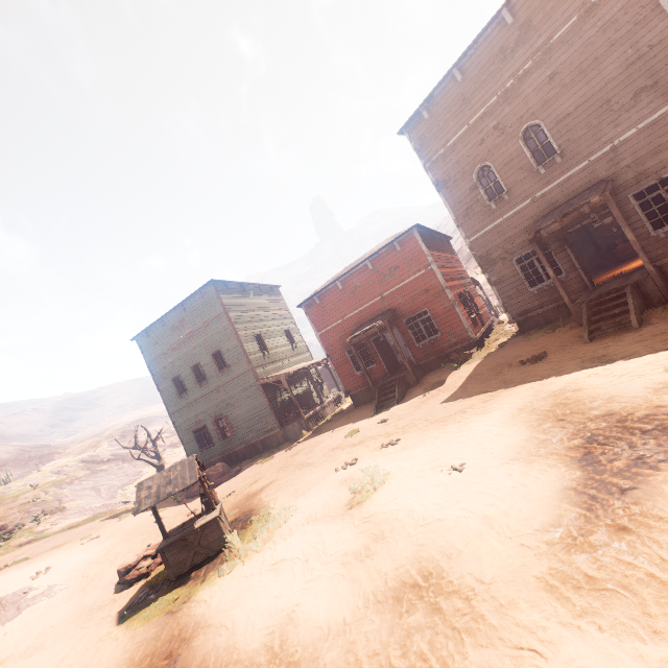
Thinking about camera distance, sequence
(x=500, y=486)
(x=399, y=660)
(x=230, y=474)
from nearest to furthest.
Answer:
(x=399, y=660) < (x=500, y=486) < (x=230, y=474)

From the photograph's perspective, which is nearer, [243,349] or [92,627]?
[92,627]

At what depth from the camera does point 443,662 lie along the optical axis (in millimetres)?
2951

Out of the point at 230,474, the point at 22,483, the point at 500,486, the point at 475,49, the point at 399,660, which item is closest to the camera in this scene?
the point at 399,660

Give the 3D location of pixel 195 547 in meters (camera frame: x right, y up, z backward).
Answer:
(-3.32, -5.12, -8.01)

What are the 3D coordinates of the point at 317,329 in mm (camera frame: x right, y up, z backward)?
(-981, 285, -20250)

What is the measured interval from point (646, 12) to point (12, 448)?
8859 centimetres

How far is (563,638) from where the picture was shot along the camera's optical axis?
2602mm

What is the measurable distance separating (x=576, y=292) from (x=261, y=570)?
13711 millimetres

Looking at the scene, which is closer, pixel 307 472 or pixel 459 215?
pixel 307 472

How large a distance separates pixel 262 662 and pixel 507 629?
2936mm

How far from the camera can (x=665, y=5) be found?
914 cm

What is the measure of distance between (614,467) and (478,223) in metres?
12.5

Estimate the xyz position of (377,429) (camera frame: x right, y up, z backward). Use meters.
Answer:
(1.56, -3.43, -12.01)

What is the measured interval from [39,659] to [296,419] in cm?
1425

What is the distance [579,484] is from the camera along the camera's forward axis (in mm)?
4137

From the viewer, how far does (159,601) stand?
687 centimetres

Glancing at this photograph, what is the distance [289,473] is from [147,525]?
25.7 ft

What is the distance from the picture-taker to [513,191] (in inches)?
518

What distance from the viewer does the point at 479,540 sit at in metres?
4.05

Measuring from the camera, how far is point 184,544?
7.96m

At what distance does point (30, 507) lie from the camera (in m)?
29.9

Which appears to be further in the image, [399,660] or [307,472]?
[307,472]
